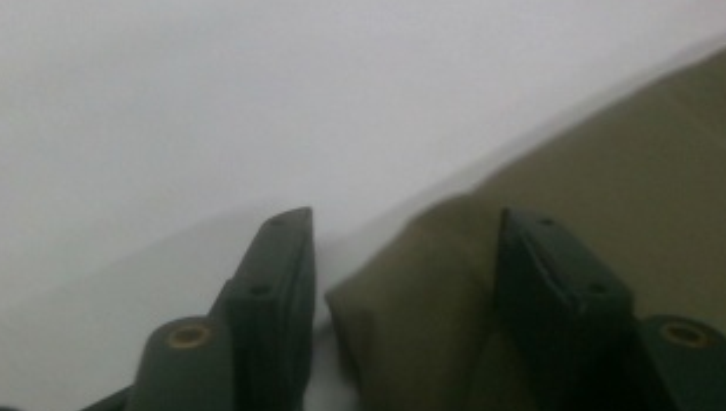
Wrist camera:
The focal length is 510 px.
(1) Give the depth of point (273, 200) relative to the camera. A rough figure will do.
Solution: 119 mm
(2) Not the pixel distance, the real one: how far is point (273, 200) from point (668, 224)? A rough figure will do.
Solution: 96 mm
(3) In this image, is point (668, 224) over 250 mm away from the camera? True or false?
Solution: false
